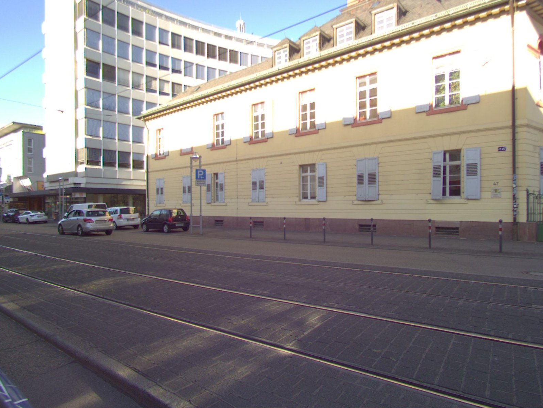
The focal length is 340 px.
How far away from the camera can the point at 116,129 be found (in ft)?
129

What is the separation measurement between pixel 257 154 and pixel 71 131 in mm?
28306

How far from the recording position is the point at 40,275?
7170mm

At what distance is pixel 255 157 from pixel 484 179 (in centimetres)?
1208

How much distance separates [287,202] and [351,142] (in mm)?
4902

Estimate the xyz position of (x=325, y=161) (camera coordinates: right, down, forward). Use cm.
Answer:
(288, -219, 1805)

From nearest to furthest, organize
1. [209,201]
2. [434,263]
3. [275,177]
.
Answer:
[434,263] → [275,177] → [209,201]

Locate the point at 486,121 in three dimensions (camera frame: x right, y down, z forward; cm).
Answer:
(854, -319, 1369)

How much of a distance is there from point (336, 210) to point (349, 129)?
4.08 metres

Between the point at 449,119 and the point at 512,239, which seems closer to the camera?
the point at 512,239

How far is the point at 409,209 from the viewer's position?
15.5 meters

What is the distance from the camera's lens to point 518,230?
13042mm

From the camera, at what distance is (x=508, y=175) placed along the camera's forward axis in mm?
13278

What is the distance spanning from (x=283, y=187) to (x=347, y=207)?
4.13 metres

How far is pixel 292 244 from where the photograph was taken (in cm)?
1390

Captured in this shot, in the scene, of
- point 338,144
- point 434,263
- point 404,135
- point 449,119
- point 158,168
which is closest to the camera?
point 434,263

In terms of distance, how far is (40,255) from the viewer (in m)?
10.5

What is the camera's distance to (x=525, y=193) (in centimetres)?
1296

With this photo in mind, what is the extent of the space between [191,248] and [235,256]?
3442mm

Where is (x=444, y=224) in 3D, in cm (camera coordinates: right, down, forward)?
(734, 83, 1458)

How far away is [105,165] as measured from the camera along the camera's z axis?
42575 mm

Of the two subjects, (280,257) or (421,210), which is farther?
(421,210)

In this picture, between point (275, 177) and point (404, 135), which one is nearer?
point (404, 135)
